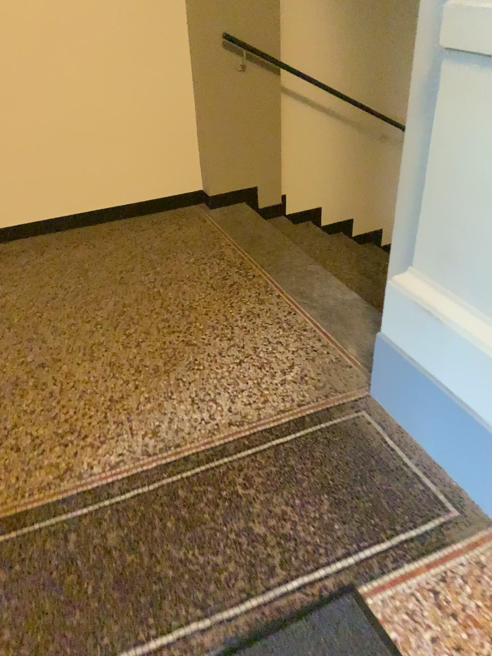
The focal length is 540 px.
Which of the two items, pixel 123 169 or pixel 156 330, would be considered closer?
pixel 156 330

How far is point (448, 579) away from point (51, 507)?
1.18m

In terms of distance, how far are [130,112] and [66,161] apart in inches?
19.0

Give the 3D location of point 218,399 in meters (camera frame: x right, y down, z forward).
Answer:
(-0.10, 0.30, 2.09)

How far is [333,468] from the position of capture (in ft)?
5.81

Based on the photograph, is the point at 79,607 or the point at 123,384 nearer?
the point at 79,607

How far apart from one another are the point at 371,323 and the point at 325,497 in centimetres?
103

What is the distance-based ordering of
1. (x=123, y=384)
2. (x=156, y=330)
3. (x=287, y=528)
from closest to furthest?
(x=287, y=528), (x=123, y=384), (x=156, y=330)

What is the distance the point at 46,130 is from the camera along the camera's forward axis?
3129mm

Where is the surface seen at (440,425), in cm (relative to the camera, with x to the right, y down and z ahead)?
(61, 32, 169)

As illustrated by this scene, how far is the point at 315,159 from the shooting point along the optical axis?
397cm

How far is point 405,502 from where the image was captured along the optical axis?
165 cm

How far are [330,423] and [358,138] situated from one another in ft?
9.12

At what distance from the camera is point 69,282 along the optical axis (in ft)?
9.65

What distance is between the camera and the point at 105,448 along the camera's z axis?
6.24 ft

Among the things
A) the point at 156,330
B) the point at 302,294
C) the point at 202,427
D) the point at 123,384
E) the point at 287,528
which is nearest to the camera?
the point at 287,528

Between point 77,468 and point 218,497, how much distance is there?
0.50 m

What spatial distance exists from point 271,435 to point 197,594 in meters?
0.61

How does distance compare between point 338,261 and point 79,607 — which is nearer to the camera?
point 79,607

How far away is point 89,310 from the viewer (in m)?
2.69

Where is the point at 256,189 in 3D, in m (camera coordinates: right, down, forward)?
(0.08, -0.91, 3.77)

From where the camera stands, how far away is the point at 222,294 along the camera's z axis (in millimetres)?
2744

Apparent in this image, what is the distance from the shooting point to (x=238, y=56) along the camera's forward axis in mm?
3252
